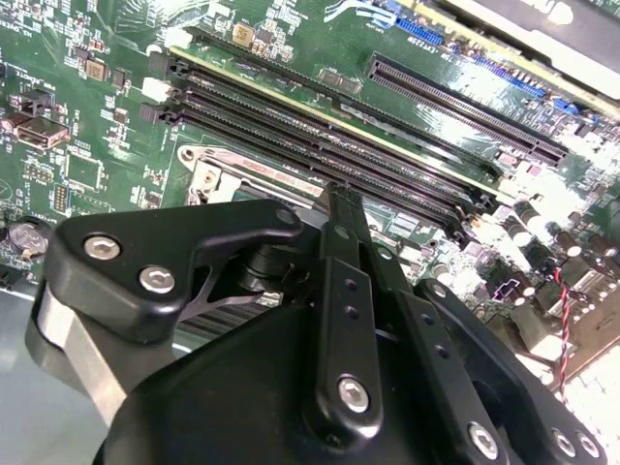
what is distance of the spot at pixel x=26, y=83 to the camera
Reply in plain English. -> By my estimate, the spot at pixel x=26, y=83 is 16.2 centimetres from the camera.
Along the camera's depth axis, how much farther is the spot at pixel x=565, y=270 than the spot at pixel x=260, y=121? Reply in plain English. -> Measured from the camera, the spot at pixel x=565, y=270 sits behind the spot at pixel x=260, y=121 by 2.9 centimetres.
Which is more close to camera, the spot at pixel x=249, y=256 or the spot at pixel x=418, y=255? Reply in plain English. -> Between the spot at pixel x=249, y=256 and the spot at pixel x=418, y=255, the lens is nearest to the spot at pixel x=249, y=256.
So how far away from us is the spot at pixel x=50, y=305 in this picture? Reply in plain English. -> The spot at pixel x=50, y=305 is at a depth of 7.4 centimetres.
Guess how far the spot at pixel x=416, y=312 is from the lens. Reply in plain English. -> The range from the camera to the spot at pixel x=416, y=312 is 9.5 centimetres.
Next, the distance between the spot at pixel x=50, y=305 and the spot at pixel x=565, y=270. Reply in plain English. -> The spot at pixel x=565, y=270 lies at a distance from the spot at pixel x=50, y=305 of about 21.5 centimetres.
